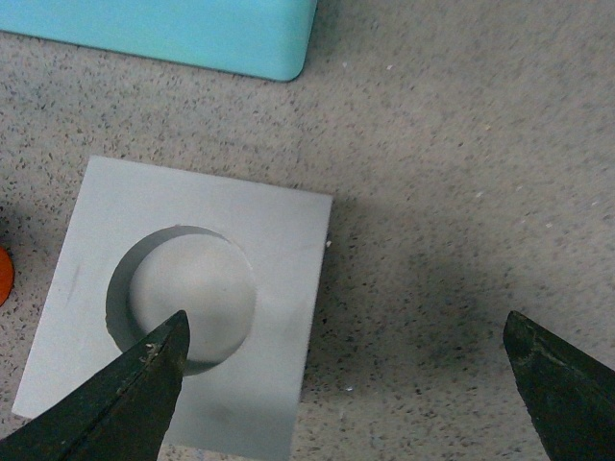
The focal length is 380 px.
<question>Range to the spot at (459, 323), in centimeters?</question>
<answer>About 20.5 centimeters</answer>
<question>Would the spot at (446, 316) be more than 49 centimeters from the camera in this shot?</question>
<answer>No</answer>
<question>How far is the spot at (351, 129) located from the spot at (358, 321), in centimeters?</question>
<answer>About 11.1 centimeters</answer>
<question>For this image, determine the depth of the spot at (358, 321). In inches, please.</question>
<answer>About 8.0 inches</answer>
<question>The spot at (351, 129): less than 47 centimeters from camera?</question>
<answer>Yes</answer>
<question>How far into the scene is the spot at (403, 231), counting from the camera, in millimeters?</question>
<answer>About 214 millimeters</answer>
